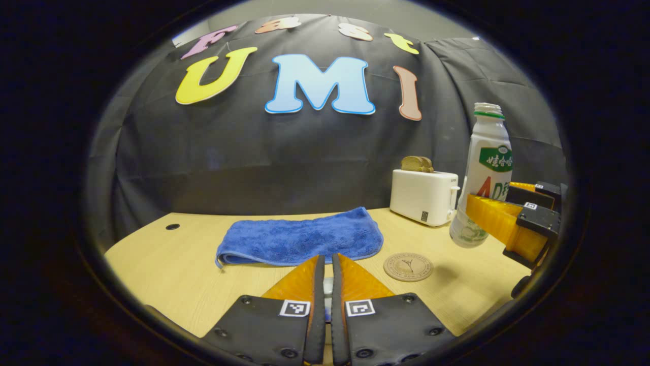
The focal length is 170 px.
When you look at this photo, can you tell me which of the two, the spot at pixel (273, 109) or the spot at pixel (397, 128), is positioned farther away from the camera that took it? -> The spot at pixel (397, 128) is the more distant one.
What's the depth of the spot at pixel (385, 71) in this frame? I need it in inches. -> 21.4 inches or so.
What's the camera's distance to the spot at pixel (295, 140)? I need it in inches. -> Somewhere near 21.1 inches.
